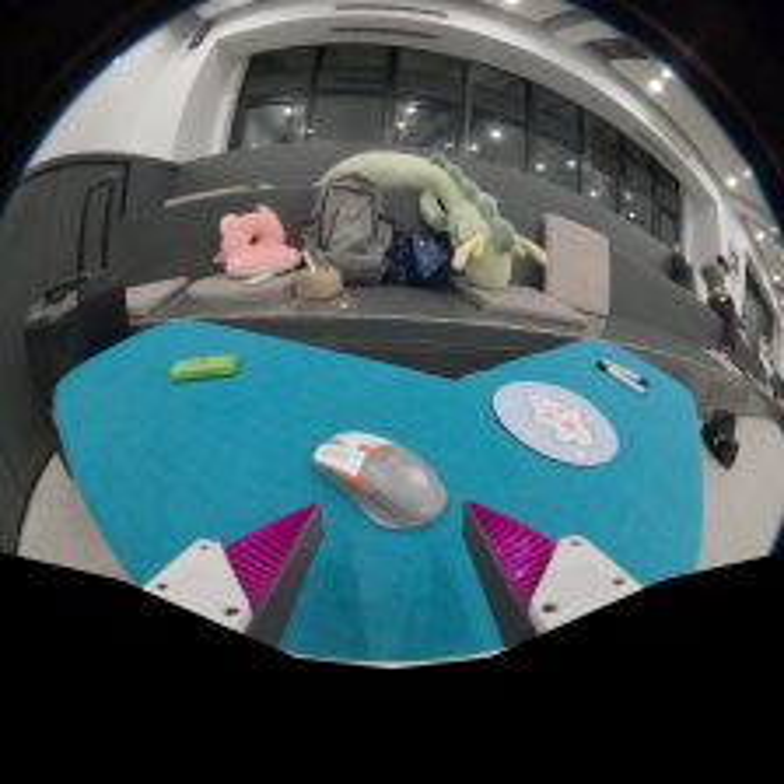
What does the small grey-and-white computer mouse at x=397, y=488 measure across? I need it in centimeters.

6.1 cm

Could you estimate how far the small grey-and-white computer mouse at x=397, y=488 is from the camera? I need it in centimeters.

22.8 cm

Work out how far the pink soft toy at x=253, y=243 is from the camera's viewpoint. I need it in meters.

1.017 m

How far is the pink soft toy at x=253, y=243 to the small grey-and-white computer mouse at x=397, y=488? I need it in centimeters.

116.3 cm

